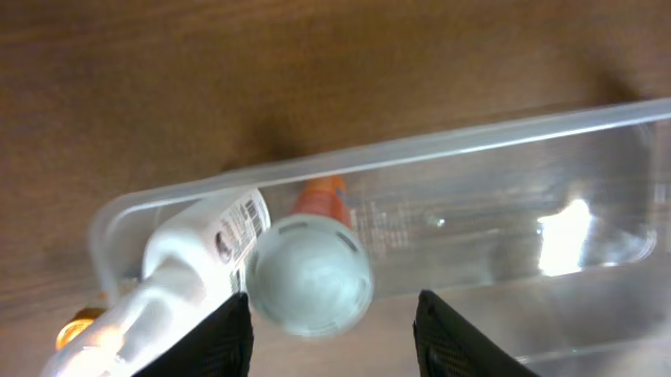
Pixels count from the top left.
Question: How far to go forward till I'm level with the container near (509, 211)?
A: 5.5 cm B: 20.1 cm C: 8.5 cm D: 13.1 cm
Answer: D

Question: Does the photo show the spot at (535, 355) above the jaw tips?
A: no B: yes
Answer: A

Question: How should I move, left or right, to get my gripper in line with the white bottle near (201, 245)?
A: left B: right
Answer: A

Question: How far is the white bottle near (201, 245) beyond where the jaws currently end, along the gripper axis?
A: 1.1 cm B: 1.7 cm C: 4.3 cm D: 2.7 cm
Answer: C

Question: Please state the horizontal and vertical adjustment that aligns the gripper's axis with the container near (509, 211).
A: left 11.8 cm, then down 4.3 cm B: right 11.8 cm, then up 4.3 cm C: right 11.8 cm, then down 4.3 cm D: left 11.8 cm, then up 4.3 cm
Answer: C

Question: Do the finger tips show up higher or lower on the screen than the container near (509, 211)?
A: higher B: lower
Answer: B

